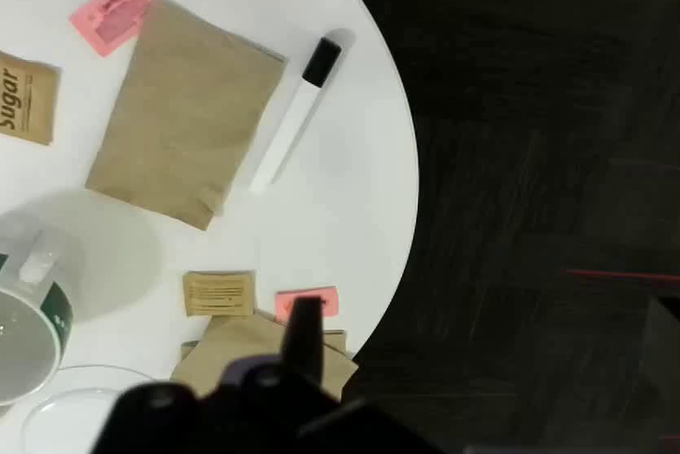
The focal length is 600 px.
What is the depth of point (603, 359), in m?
1.736
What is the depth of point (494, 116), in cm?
127.9
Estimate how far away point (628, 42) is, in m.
1.258
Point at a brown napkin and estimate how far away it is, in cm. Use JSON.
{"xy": [182, 115], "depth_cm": 48.3}
